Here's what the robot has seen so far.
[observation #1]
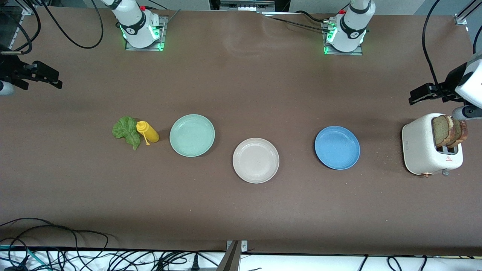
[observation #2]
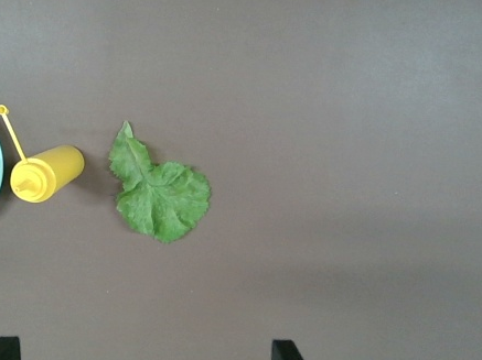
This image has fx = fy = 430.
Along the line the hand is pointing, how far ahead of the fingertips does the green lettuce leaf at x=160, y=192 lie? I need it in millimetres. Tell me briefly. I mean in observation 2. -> I'd say 414 millimeters.
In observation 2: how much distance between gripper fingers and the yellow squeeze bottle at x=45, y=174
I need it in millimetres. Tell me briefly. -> About 310 millimeters.
